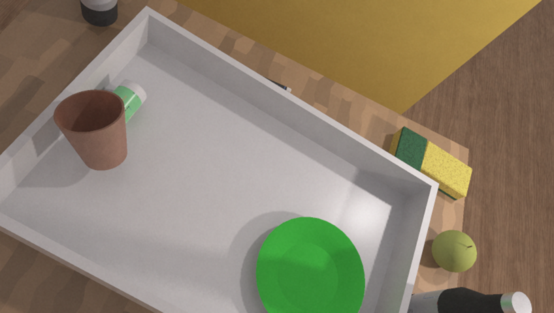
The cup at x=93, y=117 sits 569 mm from the camera.
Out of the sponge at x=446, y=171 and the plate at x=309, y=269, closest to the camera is the plate.
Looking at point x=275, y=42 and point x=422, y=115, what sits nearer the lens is point x=275, y=42.
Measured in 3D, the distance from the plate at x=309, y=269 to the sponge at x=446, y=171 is 358 mm.
